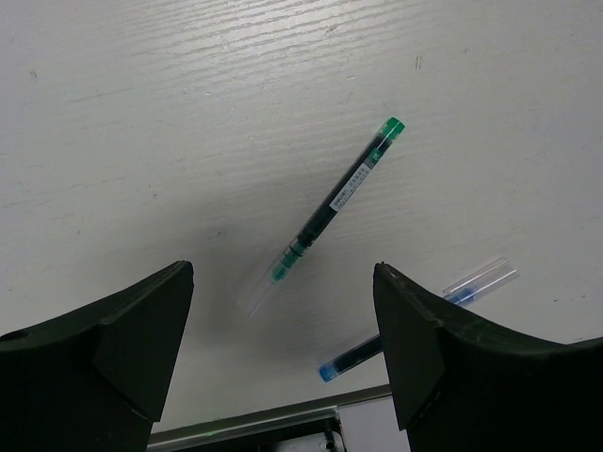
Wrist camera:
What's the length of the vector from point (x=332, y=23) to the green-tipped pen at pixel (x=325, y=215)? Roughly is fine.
0.10 m

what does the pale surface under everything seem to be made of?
it looks like wood, or something with a wood-grain finish, in white or light grey.

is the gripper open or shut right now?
open

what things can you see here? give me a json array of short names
["green-tipped pen", "blue-tipped pen", "white tabletop", "black gripper fingers"]

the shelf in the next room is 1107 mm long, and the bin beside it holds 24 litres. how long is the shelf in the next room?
the shelf in the next room is 1107 mm long.

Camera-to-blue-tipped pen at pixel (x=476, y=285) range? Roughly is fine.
0.24 m

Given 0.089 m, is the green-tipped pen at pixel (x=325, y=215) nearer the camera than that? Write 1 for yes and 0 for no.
0

